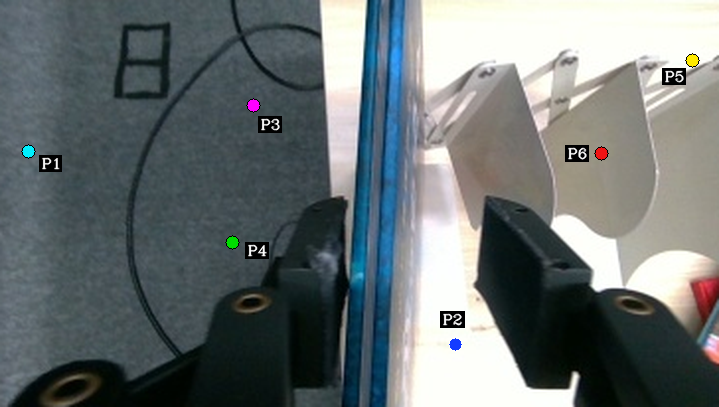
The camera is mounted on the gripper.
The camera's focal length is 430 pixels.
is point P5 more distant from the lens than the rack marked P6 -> yes
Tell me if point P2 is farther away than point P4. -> no
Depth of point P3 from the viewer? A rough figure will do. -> Roughly 1.05m.
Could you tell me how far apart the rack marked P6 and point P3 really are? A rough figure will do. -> roughly 0.90m
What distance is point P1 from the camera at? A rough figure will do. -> About 0.99m.
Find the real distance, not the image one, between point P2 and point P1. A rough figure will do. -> approx 1.07m
